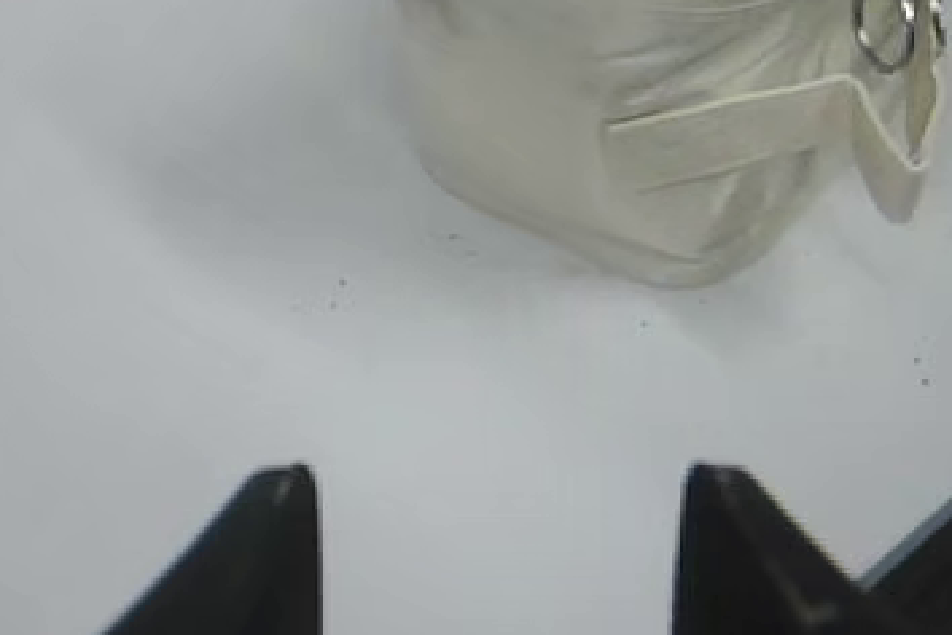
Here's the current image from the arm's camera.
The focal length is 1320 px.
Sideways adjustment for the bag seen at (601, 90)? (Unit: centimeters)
Right 3.7 centimetres.
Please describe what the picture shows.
A cream-coloured bag with a strap and metal rings rests on a white surface marked with small dark specks, while two dark gripper fingers extend from the bottom edge.
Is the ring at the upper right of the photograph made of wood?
No, it appears to be metal.
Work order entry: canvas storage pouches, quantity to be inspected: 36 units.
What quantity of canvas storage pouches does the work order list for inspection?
36 units
